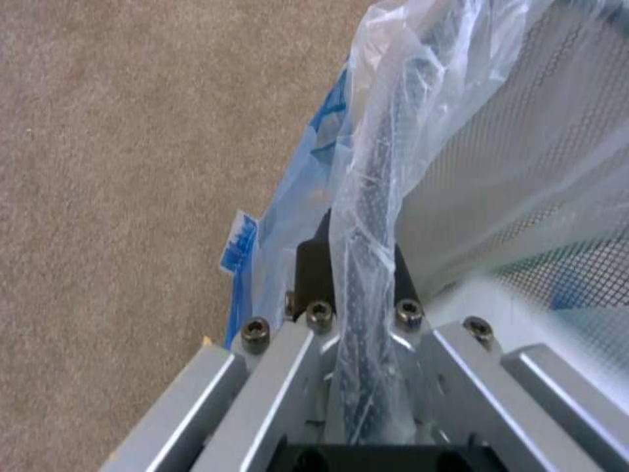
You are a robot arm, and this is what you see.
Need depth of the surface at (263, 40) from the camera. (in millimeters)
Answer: Around 435 mm.
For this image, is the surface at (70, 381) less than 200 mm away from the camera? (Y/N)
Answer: N.
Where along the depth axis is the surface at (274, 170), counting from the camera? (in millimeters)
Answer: Around 417 mm.
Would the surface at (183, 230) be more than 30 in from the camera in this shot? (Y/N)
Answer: N.
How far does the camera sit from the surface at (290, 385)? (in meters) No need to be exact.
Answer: Around 0.07 m.
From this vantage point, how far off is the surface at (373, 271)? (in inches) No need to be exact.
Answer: Around 4 in.
